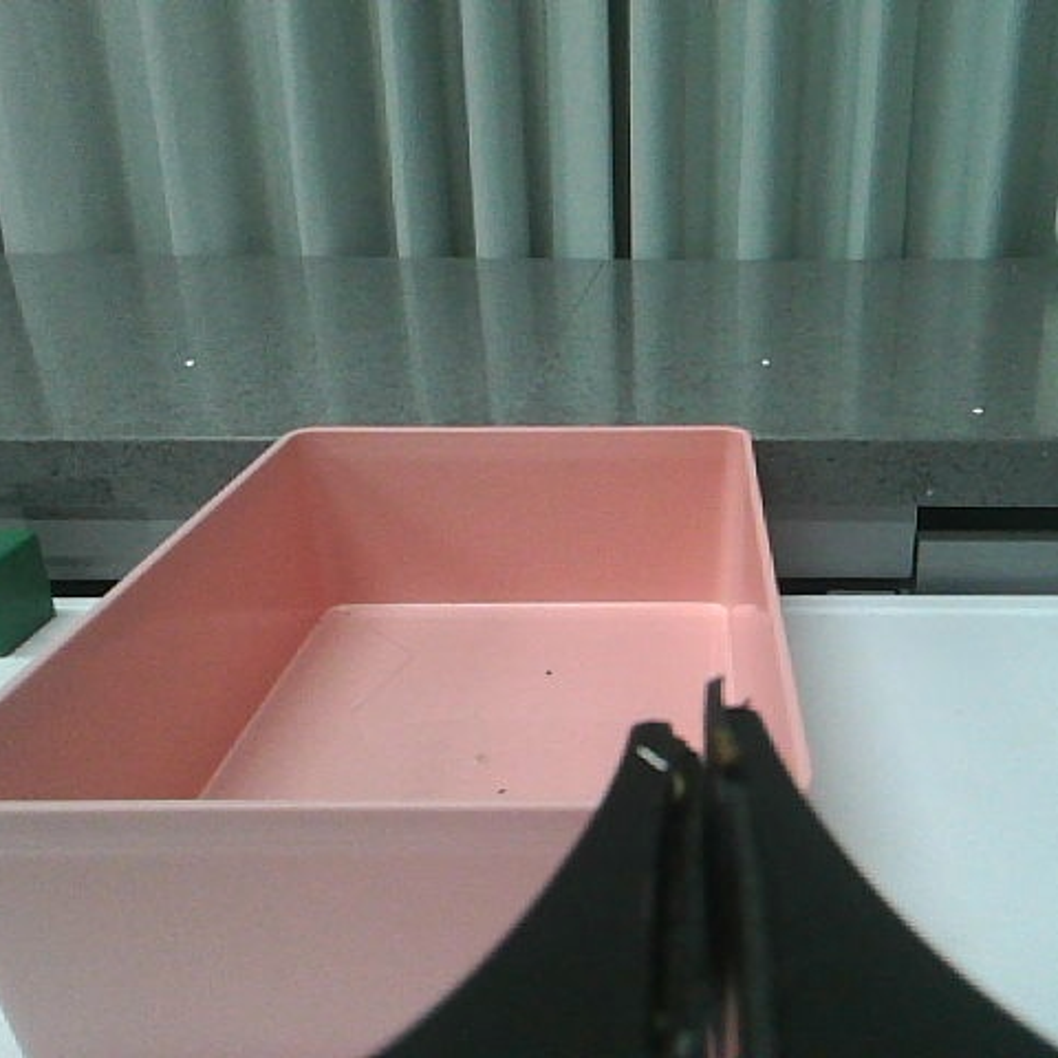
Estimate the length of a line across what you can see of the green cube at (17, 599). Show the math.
True span ~ 5.9 cm
Endpoints: (17, 530), (17, 644)
Span in the image = 644 - 530 = 114 px
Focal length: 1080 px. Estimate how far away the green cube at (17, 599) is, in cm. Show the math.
Distance from the camera = focal length * true span / span in the image = 1080 * 5.9 / 114 = 55.9 cm
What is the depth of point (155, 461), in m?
0.580
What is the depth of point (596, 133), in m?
1.126
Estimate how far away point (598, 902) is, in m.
0.078
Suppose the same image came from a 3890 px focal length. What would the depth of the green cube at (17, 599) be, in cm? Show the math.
Distance from the camera = focal length * true span / span in the image = 3890 * 5.9 / 114 = 201.3 cm
